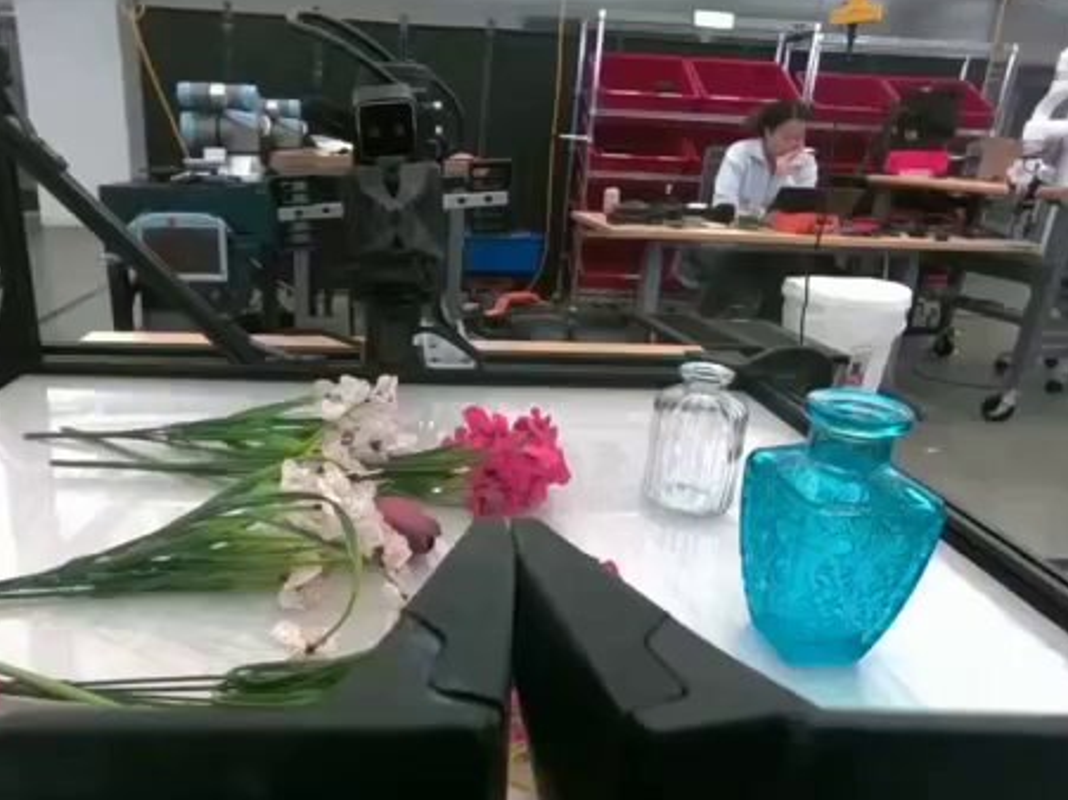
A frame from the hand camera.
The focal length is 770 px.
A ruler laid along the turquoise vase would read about 0.130 m.
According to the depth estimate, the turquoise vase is 0.333 m from the camera.
